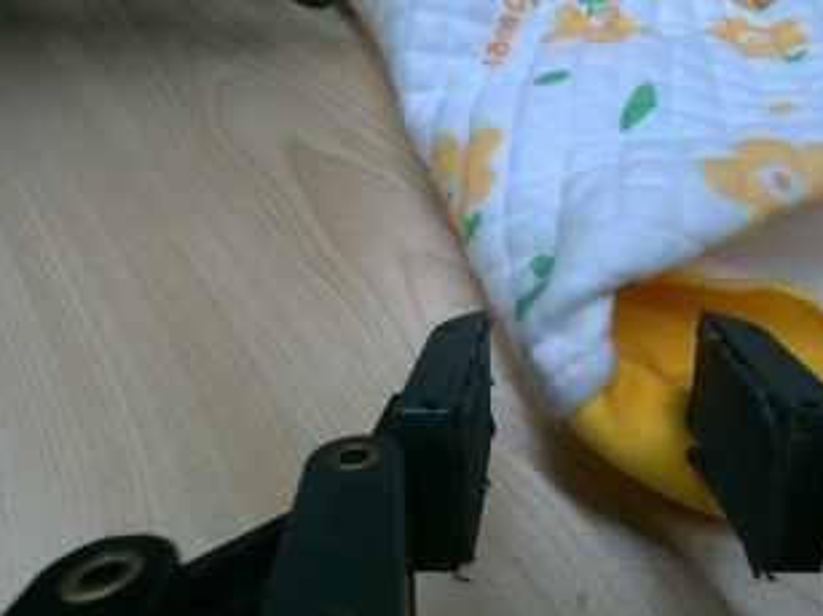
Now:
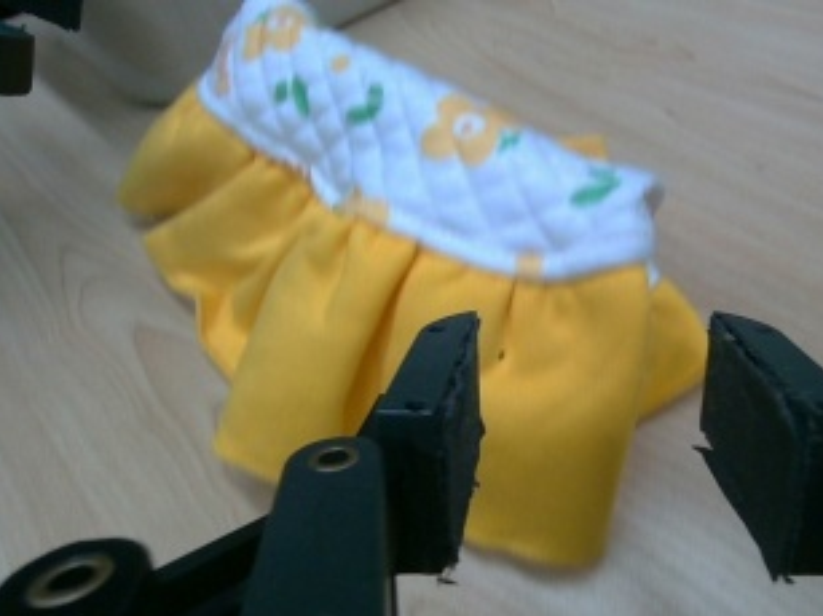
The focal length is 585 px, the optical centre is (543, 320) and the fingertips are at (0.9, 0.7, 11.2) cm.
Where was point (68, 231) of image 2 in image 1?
[194, 19]
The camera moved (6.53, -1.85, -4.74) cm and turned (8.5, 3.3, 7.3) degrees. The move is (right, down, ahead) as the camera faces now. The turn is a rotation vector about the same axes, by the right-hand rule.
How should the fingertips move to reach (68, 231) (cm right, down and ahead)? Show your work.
Same point in image 1: (194, 19)
Lens distortion: small
With the camera's turn undone = (194, 19) rotated by (-8.5, -3.3, -7.3) degrees = (139, 159)
Disparity in y = 159 − 231 = -72 px
Pixels from centre = 159 − 320 = -161 px
Depth = (focal length × move down − pixels from centre × move ahead) ÷ disparity = (585 × (-1.85) − (-161) × (-4.74)) ÷ (-72) = (-1082.25 − 763.14) ÷ (-72) = -1845.39 ÷ (-72) = 25.6 cm
Right of the camera ≈ -21.0 cm
Down from the camera ≈ -3.9 cm
From the fingertips = (right, down, depth) − fingertips = (-21.0, -3.9, 25.6) − (0.9, 0.7, 11.2) = (-21.9, -4.6, 14.4) cm
Between the fingers? no
